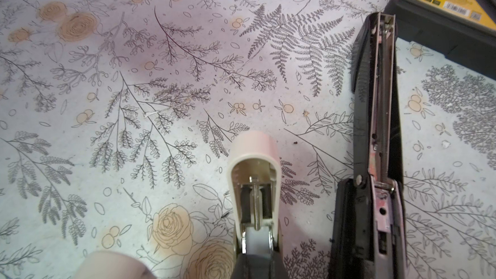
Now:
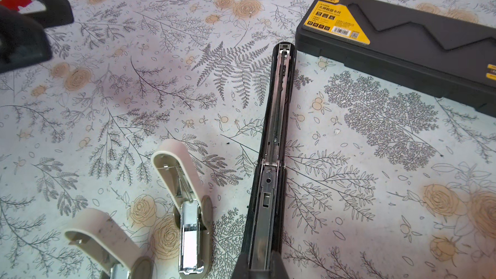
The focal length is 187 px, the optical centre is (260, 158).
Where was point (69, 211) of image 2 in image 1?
[57, 218]
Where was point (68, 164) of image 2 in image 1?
[59, 145]
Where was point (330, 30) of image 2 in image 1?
[441, 5]
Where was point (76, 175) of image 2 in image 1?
[70, 164]
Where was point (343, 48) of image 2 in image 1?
[458, 33]
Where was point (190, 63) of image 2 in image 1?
[238, 26]
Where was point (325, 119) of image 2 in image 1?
[428, 125]
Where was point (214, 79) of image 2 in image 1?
[271, 52]
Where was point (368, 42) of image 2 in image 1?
out of view
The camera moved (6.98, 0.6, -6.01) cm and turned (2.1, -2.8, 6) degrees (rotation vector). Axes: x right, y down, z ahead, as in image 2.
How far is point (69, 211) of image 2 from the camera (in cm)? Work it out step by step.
In image 1: (57, 218)
Lens distortion: small
With the camera's turn undone = (57, 218) rotated by (-2.1, 2.8, -6) degrees = (81, 242)
Shift in y = 242 - 211 = 31 px
Pixels from centre = 242 - 158 = 84 px
Depth = (focal length * move down - pixels from centre * move ahead) / shift = (187 * 0.6 - 84 * (-6.01)) / 31 = (112.2 - (-504.84)) / 31 = 617.04 / 31 = 19.9 cm
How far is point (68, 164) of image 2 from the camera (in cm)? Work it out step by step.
In image 1: (59, 145)
Lens distortion: small
With the camera's turn undone = (59, 145) rotated by (-2.1, 2.8, -6) degrees = (78, 172)
Shift in x = 78 - 68 = 10 px
Pixels from centre = 78 - 260 = -182 px
Depth = (focal length * move right - pixels from centre * move ahead) / shift = (187 * 6.98 - (-182) * (-6.01)) / 10 = (1305.26 - 1093.82) / 10 = 211.44 / 10 = 21.1 cm
